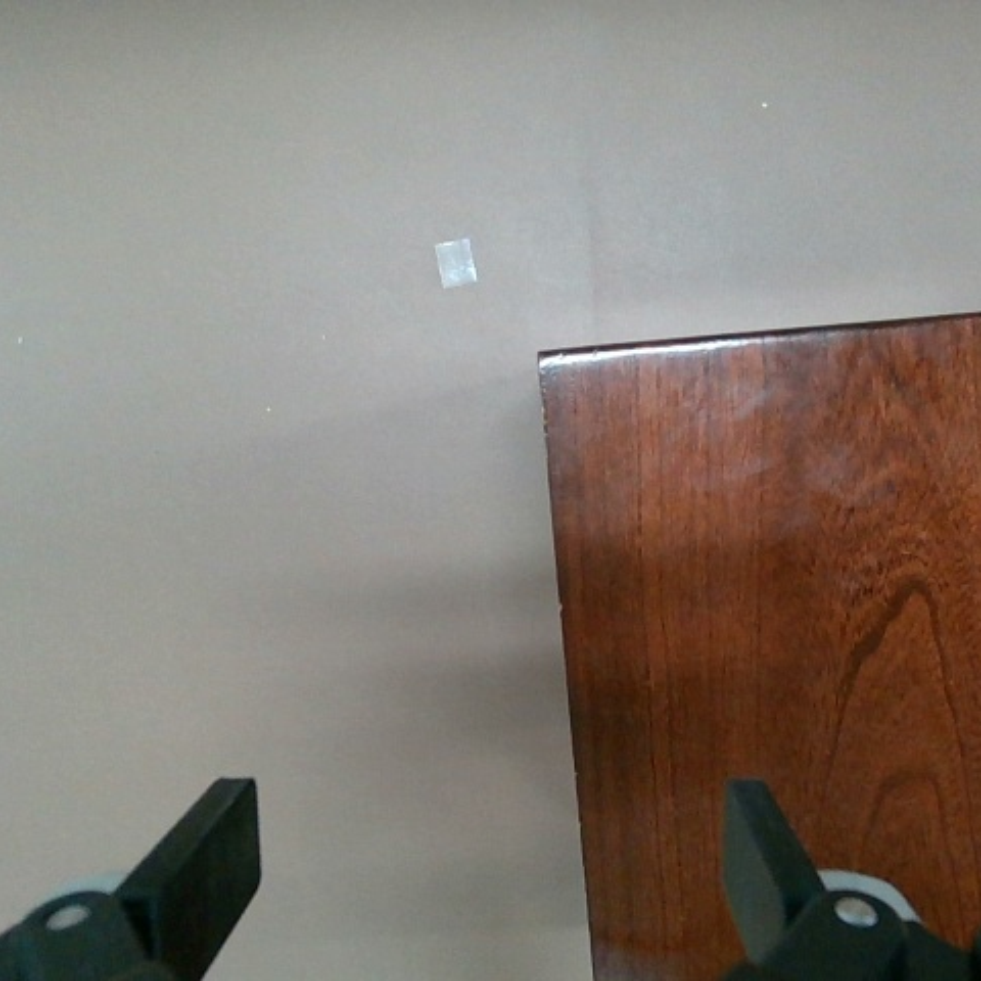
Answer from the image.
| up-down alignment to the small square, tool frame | up: 187 millimeters |
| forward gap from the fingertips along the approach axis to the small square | 387 millimeters |
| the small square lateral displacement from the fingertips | left: 48 millimeters |
